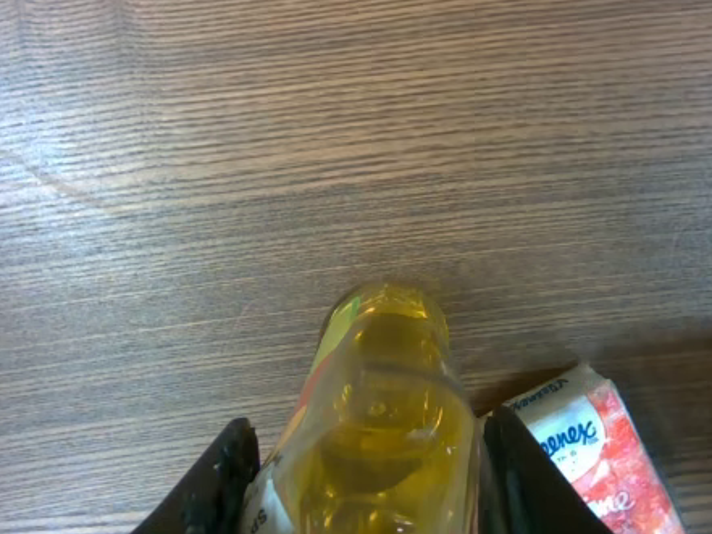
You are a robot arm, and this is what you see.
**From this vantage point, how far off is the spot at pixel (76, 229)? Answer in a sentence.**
Seen from the camera, the spot at pixel (76, 229) lies at a depth of 20.5 centimeters.

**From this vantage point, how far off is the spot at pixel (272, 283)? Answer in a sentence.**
Seen from the camera, the spot at pixel (272, 283) lies at a depth of 20.6 centimeters.

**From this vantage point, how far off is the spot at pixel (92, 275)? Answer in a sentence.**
Seen from the camera, the spot at pixel (92, 275) lies at a depth of 20.6 centimeters.

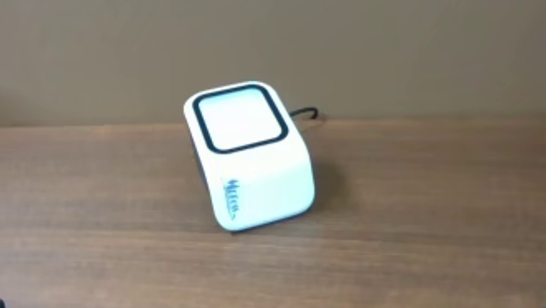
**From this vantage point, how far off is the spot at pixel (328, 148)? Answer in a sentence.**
Seen from the camera, the spot at pixel (328, 148) lies at a depth of 56.8 centimeters.

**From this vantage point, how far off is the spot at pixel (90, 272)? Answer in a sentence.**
Seen from the camera, the spot at pixel (90, 272) lies at a depth of 42.7 centimeters.

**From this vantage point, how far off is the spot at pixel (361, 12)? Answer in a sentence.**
Seen from the camera, the spot at pixel (361, 12) lies at a depth of 56.9 centimeters.

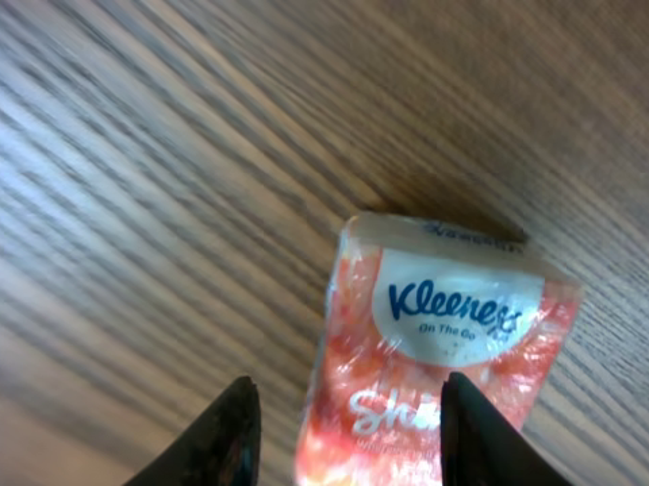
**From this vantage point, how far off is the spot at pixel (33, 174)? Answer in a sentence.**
Seen from the camera, the spot at pixel (33, 174) lies at a depth of 11.2 centimeters.

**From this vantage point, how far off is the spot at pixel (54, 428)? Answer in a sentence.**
Seen from the camera, the spot at pixel (54, 428) lies at a depth of 14.1 centimeters.

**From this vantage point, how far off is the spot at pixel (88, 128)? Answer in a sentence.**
Seen from the camera, the spot at pixel (88, 128) lies at a depth of 10.7 centimeters.

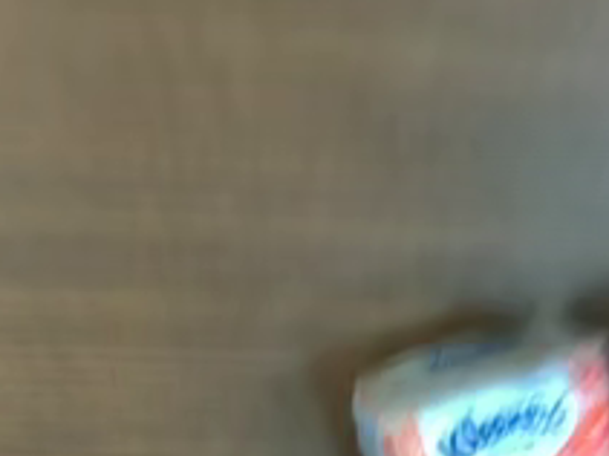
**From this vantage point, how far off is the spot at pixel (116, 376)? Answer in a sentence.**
Seen from the camera, the spot at pixel (116, 376) lies at a depth of 21.9 centimeters.

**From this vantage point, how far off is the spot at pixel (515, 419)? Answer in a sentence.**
Seen from the camera, the spot at pixel (515, 419) lies at a depth of 22.2 centimeters.

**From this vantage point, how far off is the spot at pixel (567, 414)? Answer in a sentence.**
Seen from the camera, the spot at pixel (567, 414) lies at a depth of 22.6 centimeters.

